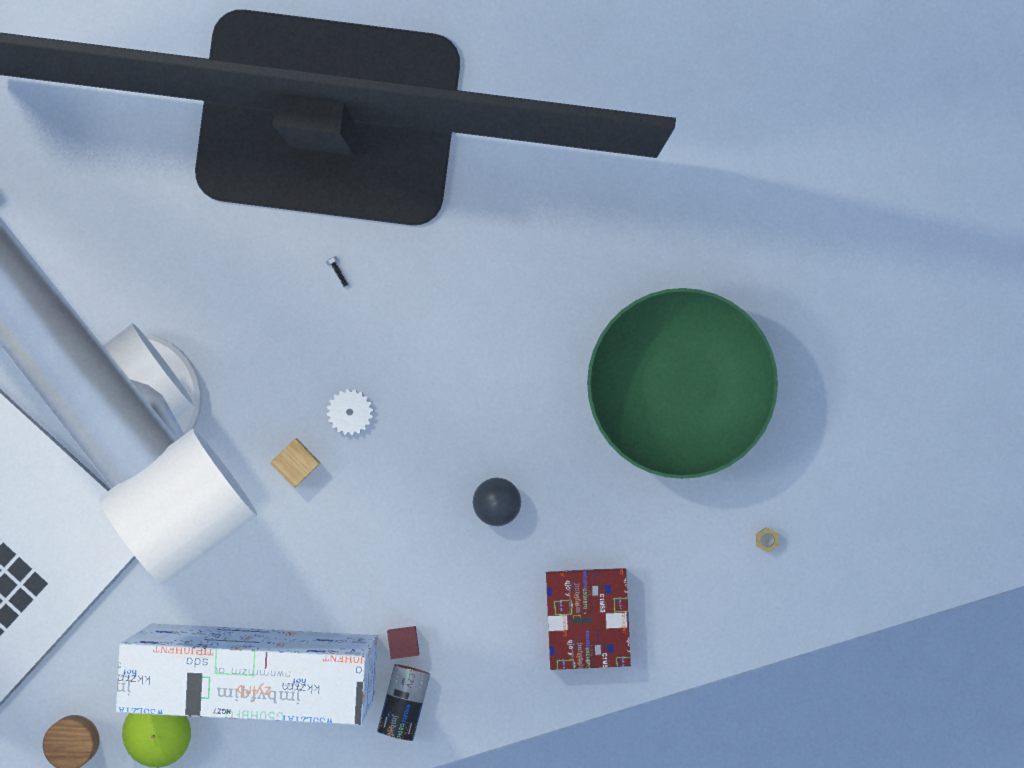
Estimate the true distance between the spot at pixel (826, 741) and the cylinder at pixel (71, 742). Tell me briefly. Best guess: 1.01 meters.
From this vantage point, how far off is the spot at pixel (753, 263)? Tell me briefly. The camera is 3.30 meters from the spot at pixel (753, 263).
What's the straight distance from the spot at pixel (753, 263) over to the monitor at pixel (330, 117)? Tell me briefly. About 0.47 meters.
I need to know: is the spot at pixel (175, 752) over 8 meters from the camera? No
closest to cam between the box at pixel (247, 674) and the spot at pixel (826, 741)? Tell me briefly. The box at pixel (247, 674) is closer.
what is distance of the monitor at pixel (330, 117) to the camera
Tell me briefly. The monitor at pixel (330, 117) sits about 3.02 meters away.
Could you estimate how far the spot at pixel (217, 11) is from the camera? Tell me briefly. Its depth is about 3.30 meters.
